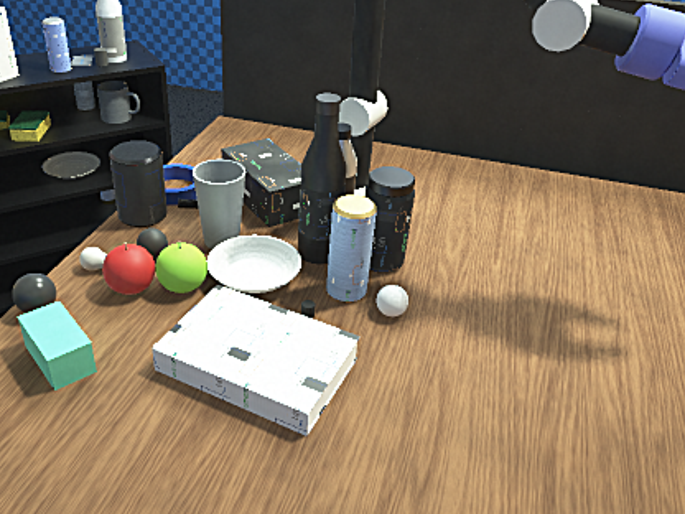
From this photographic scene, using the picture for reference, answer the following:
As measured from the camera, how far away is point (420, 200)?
1.10 metres

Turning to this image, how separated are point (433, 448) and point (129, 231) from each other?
0.55 m

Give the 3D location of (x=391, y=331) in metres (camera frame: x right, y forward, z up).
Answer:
(0.059, 0.822, -0.092)

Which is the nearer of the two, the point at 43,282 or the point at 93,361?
the point at 93,361

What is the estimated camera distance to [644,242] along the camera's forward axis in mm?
1038

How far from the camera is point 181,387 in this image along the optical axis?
28.20 inches

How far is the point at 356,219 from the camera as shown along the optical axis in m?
0.79

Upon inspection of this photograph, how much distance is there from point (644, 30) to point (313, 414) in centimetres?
51.8

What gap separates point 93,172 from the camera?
198.1 centimetres

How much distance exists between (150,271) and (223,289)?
0.10 meters

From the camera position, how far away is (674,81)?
2.324 feet

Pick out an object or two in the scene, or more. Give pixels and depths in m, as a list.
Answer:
- ball (392, 300): 0.821 m
- box (269, 180): 0.988 m
- bowl (254, 264): 0.909 m
- cup (219, 198): 0.879 m

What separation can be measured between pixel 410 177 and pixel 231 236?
26.3cm

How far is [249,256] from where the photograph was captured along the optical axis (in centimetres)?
92.0

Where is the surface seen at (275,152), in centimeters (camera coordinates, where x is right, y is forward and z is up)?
(-10.8, 106.6, 16.9)

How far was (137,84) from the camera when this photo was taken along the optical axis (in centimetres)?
206.3
